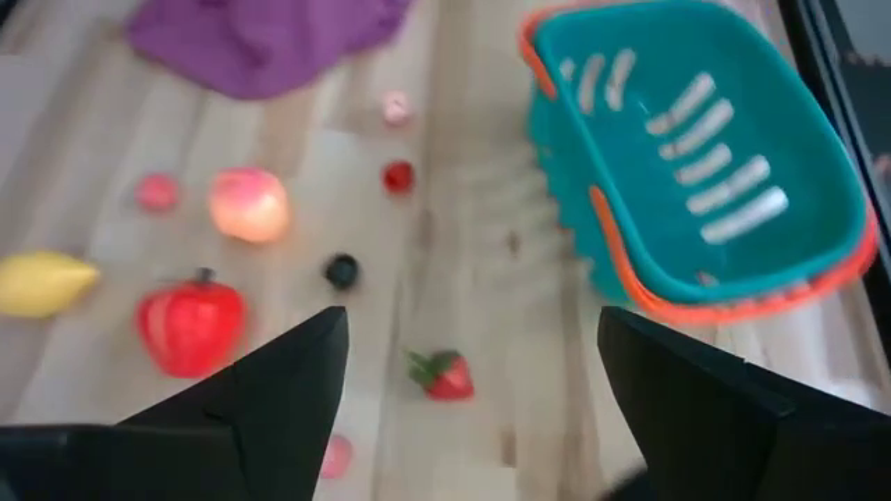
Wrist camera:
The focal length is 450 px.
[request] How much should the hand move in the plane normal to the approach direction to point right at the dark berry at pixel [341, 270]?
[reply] left by 8.0 centimeters / down by 6.6 centimeters
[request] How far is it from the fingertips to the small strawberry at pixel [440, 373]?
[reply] 17.2 centimeters
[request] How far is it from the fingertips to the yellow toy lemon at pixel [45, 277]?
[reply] 30.7 centimeters
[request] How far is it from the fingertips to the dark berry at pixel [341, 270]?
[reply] 21.3 centimeters
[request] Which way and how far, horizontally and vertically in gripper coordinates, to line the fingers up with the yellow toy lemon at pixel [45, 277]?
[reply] left by 25.8 centimeters / down by 5.8 centimeters
